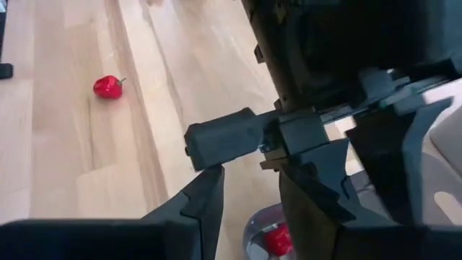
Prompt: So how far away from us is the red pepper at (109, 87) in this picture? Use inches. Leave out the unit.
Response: 12.1

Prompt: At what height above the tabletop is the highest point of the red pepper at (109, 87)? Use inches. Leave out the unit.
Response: 1.0

